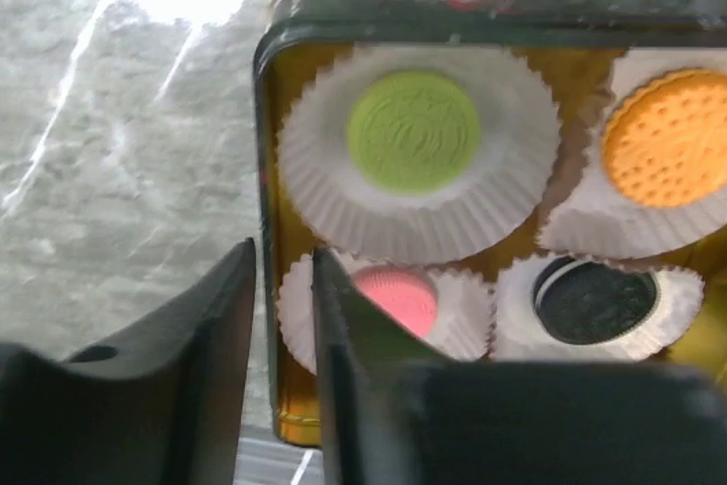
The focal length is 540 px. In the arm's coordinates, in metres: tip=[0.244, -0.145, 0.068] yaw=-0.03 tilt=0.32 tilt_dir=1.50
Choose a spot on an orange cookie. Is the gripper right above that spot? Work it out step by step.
Orange cookie: pixel (672, 141)
Spot straight below the gripper: (289, 152)
Error right in the picture: about 0.126 m
Error up in the picture: about 0.017 m
Picture right, in the arm's axes = (cos(yaw), sin(yaw)) = (cos(-0.03), sin(-0.03)) = (1.000, -0.030)
Picture up, in the arm's axes = (-sin(yaw), cos(yaw)) = (0.030, 1.000)
Move = error right * picture right + error up * picture up = 0.126 * (1.000, -0.030) + 0.017 * (0.030, 1.000) = (0.127, 0.013) m
Target = tip + move = (0.244, -0.145) + (0.127, 0.013) = (0.371, -0.132) m
Length of the move = sqrt(0.127^2 + 0.013^2) = 0.128 m
Lined up (within 0.02 m)? 0.128 >= 0.02, so no
